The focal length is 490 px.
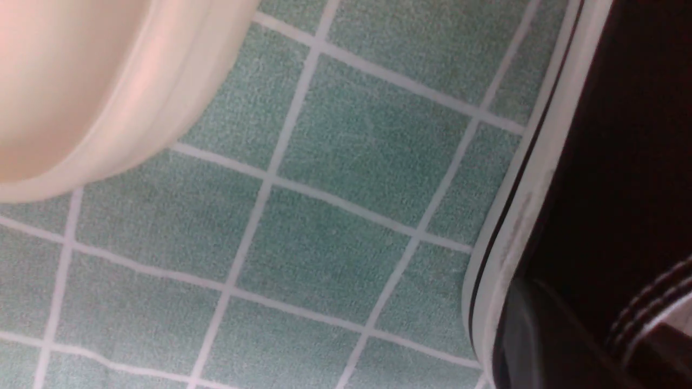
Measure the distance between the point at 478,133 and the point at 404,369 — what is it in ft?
0.304

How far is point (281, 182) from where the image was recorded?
0.148m

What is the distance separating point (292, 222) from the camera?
154mm

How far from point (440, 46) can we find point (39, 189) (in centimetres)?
10.7

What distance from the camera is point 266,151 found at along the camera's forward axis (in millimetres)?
144

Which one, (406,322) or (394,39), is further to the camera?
(406,322)

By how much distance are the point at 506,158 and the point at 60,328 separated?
156 mm

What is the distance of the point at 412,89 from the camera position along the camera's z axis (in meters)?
0.140

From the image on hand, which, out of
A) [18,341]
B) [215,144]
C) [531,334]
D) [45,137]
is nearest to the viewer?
[531,334]

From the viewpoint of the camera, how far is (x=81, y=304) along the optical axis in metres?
0.161

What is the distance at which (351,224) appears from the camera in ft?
0.513

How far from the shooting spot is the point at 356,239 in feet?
0.521

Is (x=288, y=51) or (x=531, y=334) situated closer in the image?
(x=531, y=334)

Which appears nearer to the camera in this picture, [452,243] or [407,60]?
[407,60]

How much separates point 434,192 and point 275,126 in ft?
0.175

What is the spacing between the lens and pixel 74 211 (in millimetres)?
147

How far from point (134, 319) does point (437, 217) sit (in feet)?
0.349

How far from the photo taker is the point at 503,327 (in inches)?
4.94

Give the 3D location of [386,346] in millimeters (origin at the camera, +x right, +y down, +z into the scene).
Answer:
(14, 53, 178)

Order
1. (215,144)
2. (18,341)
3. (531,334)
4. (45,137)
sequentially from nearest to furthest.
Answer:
(531,334)
(45,137)
(215,144)
(18,341)

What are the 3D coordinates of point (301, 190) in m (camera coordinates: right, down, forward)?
(-0.014, -0.003, 0.150)

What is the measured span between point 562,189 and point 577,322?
0.136ft

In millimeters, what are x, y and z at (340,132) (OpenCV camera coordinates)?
(-2, -20, 143)
